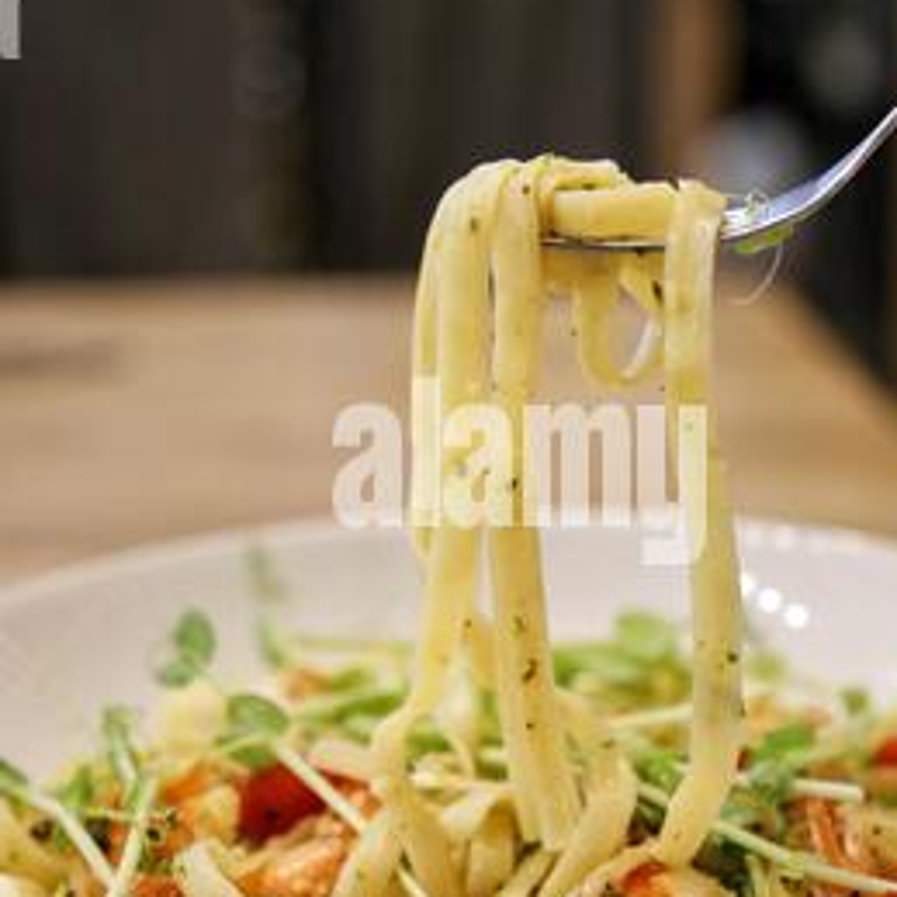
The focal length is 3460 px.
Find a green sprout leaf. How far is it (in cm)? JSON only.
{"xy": [122, 753], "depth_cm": 73.2}
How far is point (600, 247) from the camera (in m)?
0.685
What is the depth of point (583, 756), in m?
0.718
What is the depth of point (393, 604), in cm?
86.5
